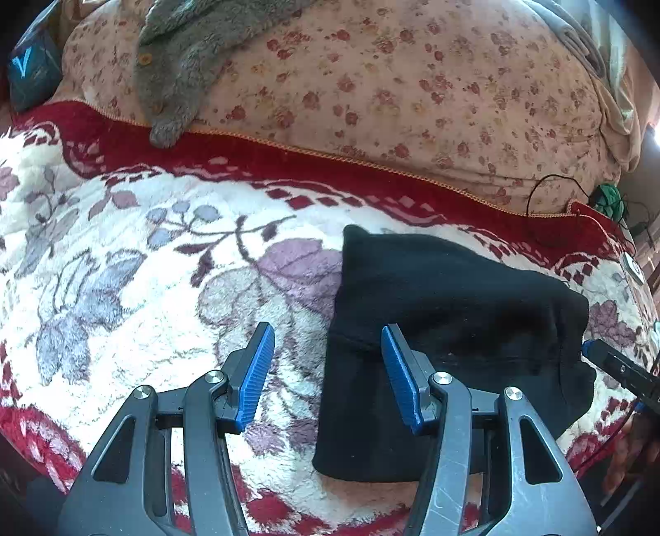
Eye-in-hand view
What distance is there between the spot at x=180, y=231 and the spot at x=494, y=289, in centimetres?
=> Best guess: 25.0 cm.
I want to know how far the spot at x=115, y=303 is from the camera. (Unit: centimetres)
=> Approximately 14.2 cm.
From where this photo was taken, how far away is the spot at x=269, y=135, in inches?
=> I'd estimate 13.5 in.
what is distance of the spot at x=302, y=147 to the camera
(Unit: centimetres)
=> Its depth is about 35.6 cm.
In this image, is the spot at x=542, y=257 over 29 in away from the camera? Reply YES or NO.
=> NO.
